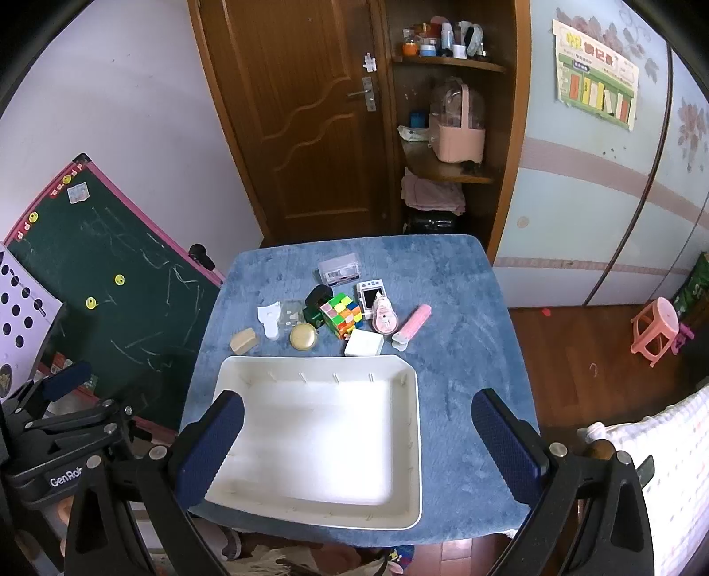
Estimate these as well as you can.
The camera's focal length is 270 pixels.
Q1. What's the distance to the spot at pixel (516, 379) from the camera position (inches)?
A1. It's roughly 16 in from the lens.

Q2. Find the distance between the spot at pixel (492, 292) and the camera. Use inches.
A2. The spot at pixel (492, 292) sits about 21 in away.

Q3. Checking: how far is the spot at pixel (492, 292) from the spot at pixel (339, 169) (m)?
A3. It's about 1.16 m.

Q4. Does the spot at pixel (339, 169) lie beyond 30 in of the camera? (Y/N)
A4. Y

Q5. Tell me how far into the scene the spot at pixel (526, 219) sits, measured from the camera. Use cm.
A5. 83 cm, roughly.

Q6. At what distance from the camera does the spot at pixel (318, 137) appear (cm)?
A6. The spot at pixel (318, 137) sits about 119 cm away.

